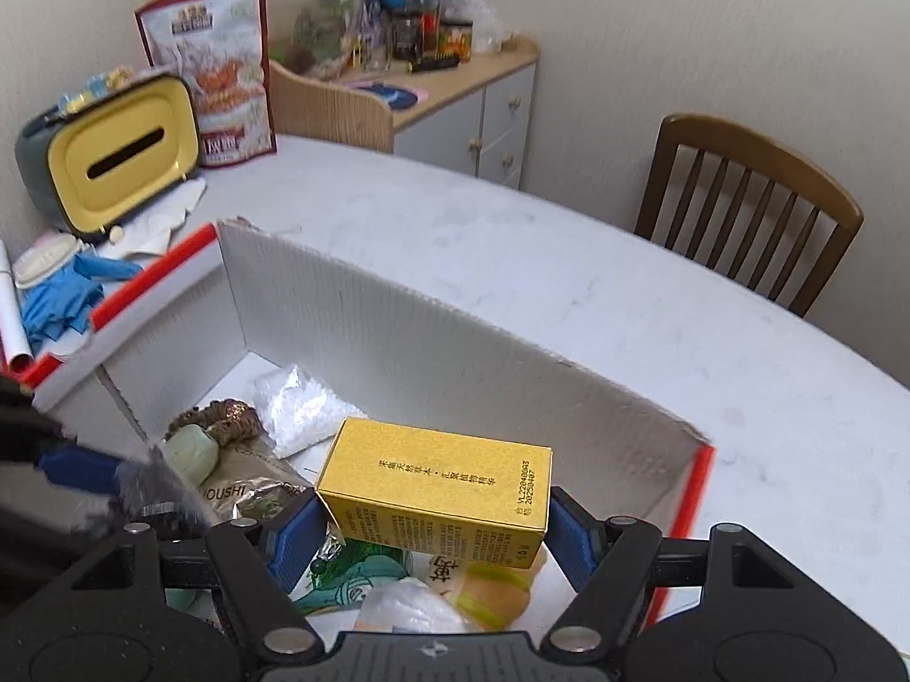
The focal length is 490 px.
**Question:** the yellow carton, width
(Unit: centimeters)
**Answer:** 3.2

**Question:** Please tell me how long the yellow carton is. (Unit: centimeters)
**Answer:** 5.6

